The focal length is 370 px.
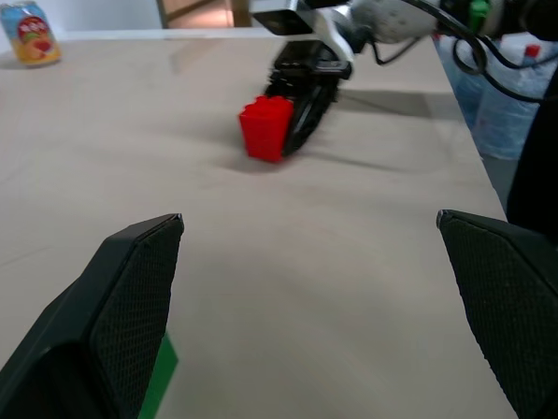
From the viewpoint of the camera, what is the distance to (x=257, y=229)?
0.799 ft

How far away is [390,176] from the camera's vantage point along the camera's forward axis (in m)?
0.282

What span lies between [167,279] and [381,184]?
21.4 centimetres

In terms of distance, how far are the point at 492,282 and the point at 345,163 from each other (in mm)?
229

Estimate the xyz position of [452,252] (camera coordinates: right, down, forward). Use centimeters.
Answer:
(4.6, 1.1, 9.6)

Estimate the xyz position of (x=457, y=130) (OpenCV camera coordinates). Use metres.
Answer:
(0.166, -0.074, 0.339)

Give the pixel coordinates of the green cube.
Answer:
(155,385)

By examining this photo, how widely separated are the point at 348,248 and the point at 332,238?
0.040 feet

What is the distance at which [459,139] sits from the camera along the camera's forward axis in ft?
1.068

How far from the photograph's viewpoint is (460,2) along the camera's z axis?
0.309 m

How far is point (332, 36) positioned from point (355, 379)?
0.854 ft

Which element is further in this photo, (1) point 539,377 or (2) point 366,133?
(2) point 366,133

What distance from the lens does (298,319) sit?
0.593ft

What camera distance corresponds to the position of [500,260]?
0.075 meters

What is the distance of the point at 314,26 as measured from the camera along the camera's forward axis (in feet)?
0.985

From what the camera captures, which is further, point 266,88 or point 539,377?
point 266,88

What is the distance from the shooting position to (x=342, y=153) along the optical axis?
0.313 m
